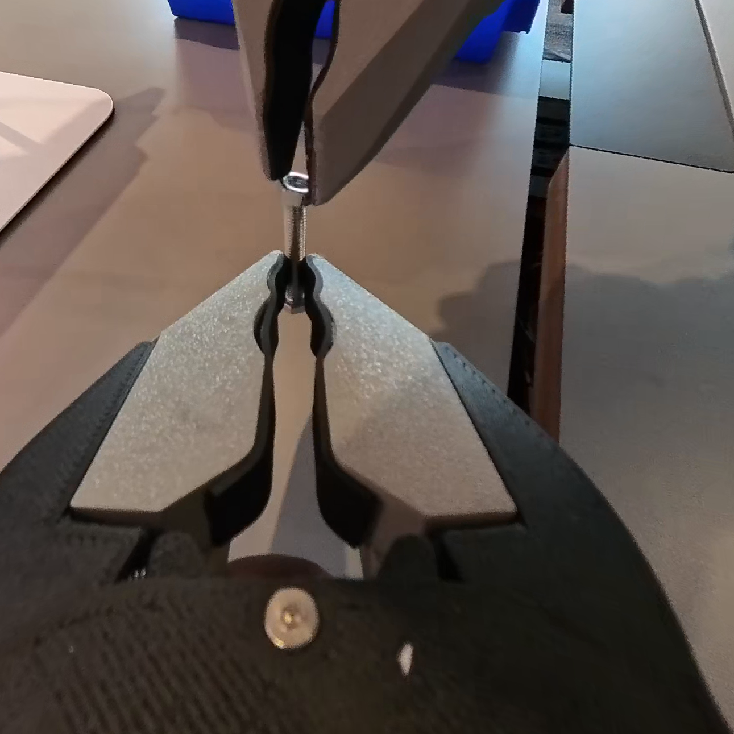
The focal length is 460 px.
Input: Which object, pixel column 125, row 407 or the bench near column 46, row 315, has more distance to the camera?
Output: bench near column 46, row 315
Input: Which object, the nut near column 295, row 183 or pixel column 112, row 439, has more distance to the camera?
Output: nut near column 295, row 183
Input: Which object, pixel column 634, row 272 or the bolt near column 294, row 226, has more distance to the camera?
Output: pixel column 634, row 272
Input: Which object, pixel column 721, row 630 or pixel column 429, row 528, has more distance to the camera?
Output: pixel column 721, row 630
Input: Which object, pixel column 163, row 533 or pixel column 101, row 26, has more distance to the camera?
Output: pixel column 101, row 26
